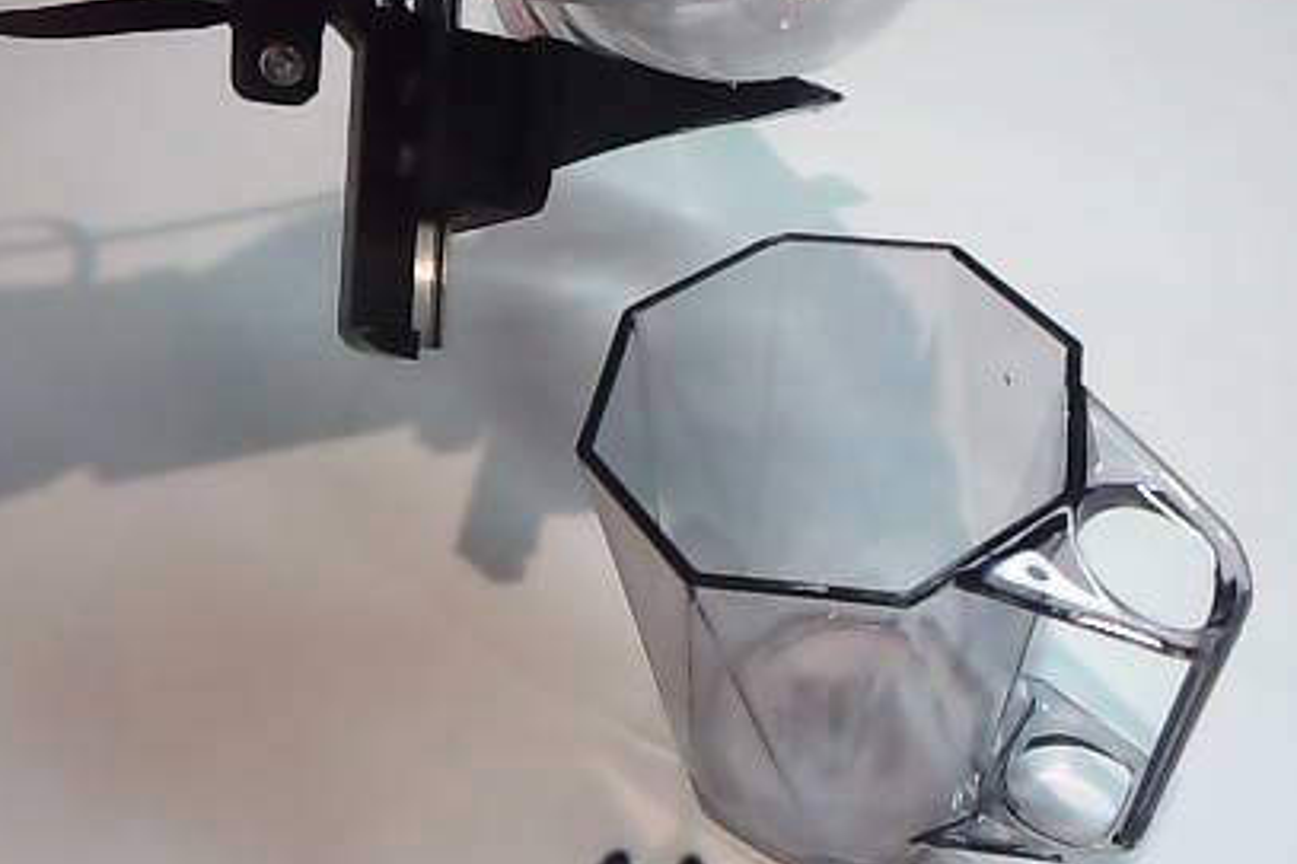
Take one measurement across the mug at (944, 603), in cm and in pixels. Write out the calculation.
Actual span ≈ 12.4 cm
Edge pixels: (819, 238), (1033, 862)
Span in pixels = sqrt((1033 - 819)^2 + (862 - 238)^2) = 660 px
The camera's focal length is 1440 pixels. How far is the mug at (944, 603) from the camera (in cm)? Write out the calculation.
Distance from the camera = focal length * actual span / span in pixels = 1440 * 12.4 / 660 = 27.1 cm
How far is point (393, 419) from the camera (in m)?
0.363
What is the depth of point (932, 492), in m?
0.284
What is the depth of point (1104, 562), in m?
0.324
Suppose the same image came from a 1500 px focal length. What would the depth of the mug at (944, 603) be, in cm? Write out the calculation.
Distance from the camera = focal length * actual span / span in pixels = 1500 * 12.4 / 660 = 28.2 cm
